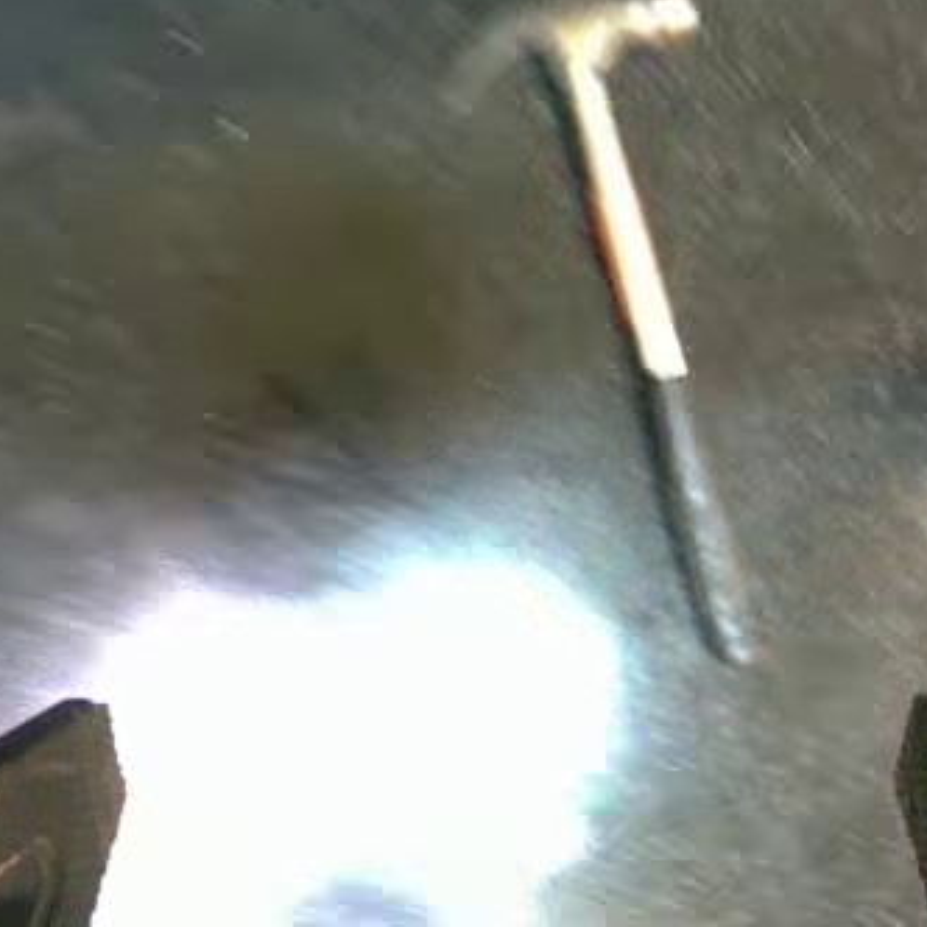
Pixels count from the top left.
### Please tell me the depth of the blurred hammer seen at (638, 314) as seen from the camera. Round it.
~0.26m

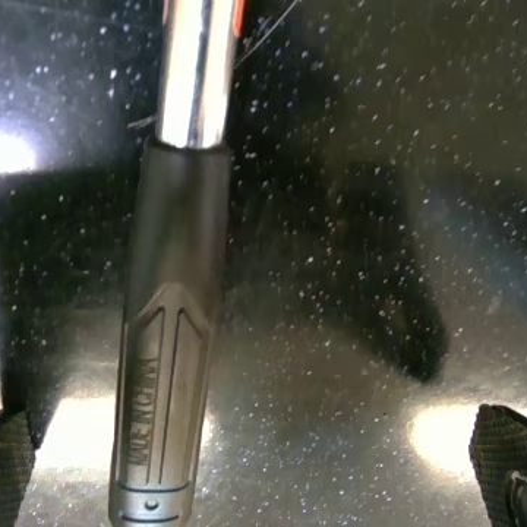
### Please tell me the depth of the hammer seen at (174, 294) as seen from the camera. Round it.
~0.09m

